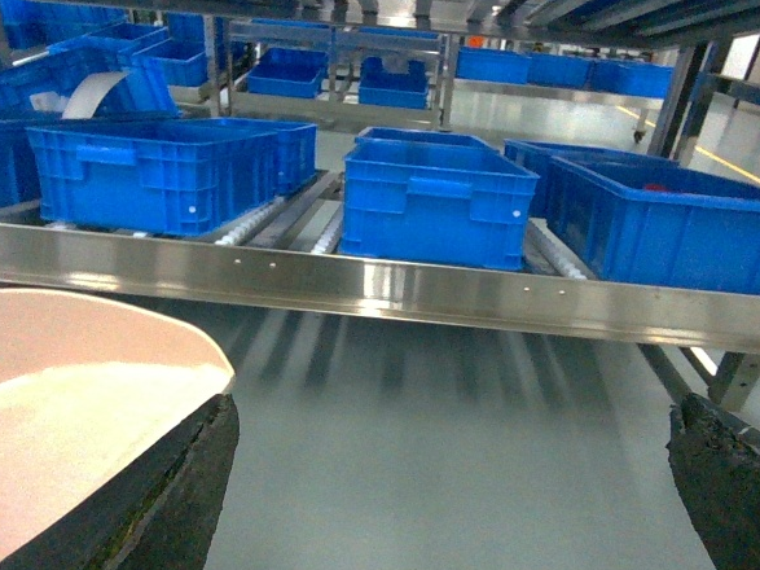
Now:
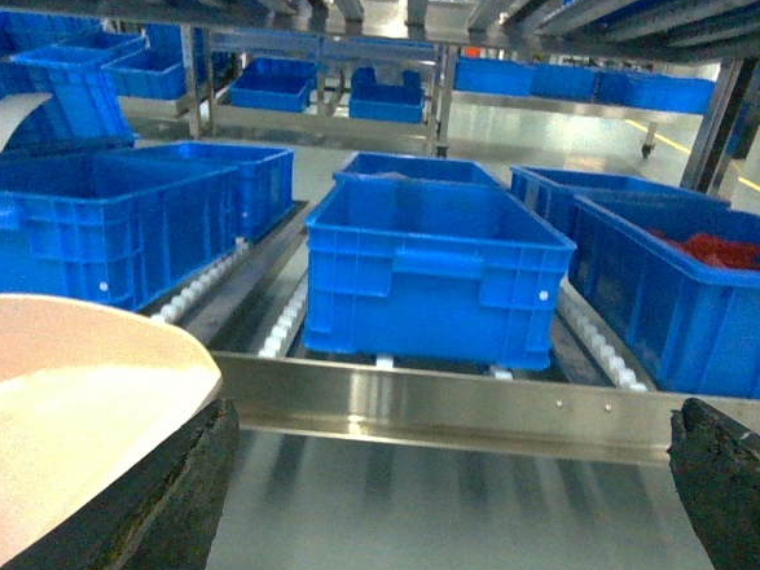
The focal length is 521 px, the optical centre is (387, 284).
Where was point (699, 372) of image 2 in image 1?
[629, 267]
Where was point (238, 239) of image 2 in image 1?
[276, 193]
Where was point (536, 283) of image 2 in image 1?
[511, 203]
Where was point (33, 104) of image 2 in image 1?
[114, 80]
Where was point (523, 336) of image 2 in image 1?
[501, 244]
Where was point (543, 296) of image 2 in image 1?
[516, 213]
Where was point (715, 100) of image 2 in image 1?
[673, 81]
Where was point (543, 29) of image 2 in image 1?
[530, 20]
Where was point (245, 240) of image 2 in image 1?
[281, 194]
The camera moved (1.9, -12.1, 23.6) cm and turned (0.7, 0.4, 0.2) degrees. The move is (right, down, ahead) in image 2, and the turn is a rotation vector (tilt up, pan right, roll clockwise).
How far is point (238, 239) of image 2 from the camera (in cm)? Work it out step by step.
In image 1: (276, 193)
Lens distortion: small
Without the rotation = (276, 193) rotated by (-0.7, -0.4, -0.2) degrees = (272, 200)
Disparity in y = 200 - 239 = -39 px
Pixels from centre = 200 - 284 = -84 px
Depth = (focal length * move down - pixels from centre * move ahead) / disparity = (521 * (-12.1) - (-84) * 23.6) / (-39) = (-6304.1 - (-1982.4)) / (-39) = -4321.7 / (-39) = 110.8 cm
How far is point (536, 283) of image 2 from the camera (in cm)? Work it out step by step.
In image 1: (511, 203)
Lens distortion: small
Without the rotation = (511, 203) rotated by (-0.7, -0.4, -0.2) degrees = (507, 209)
Disparity in y = 209 - 283 = -74 px
Pixels from centre = 209 - 284 = -75 px
Depth = (focal length * move down - pixels from centre * move ahead) / disparity = (521 * (-12.1) - (-75) * 23.6) / (-74) = (-6304.1 - (-1770)) / (-74) = -4534.1 / (-74) = 61.3 cm
